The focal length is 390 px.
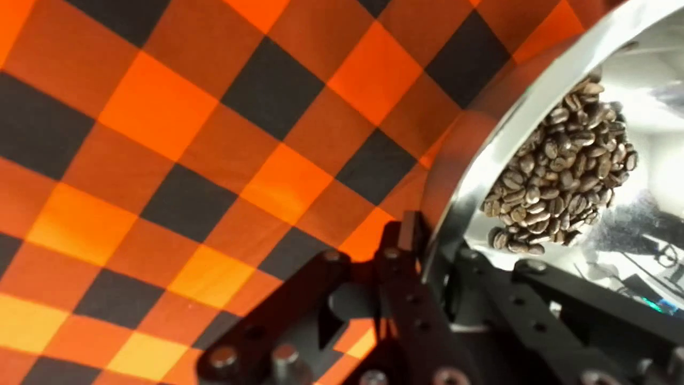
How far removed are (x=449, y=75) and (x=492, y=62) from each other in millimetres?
28

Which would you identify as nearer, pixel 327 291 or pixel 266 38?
pixel 327 291

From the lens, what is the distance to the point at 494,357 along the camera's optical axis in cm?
9.0

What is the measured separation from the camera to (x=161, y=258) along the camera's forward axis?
9.42 inches

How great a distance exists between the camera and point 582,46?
0.107 meters

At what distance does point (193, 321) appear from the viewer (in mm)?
273

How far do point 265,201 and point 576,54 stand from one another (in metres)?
0.176

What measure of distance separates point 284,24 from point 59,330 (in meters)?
0.231

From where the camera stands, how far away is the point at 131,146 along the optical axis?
20.0 cm

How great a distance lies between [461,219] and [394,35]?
0.405ft

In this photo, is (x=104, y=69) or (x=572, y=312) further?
(x=104, y=69)

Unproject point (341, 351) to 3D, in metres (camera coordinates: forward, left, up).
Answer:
(0.340, 0.000, -0.137)

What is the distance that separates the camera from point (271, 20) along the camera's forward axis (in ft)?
0.614

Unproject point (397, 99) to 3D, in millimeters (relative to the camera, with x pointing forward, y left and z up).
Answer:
(227, -32, 54)

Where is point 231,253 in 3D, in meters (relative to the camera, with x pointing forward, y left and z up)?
(0.252, 0.071, -0.039)

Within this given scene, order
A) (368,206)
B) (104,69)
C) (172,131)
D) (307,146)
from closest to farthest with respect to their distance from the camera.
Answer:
1. (104,69)
2. (172,131)
3. (307,146)
4. (368,206)

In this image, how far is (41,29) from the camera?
0.165 metres

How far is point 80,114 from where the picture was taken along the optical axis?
0.611 feet

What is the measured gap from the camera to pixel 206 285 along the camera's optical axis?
0.259 meters

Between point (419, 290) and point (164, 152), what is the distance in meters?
0.162

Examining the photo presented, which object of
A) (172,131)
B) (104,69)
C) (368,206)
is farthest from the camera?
(368,206)

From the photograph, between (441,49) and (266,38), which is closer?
(266,38)

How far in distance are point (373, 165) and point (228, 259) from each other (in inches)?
4.37
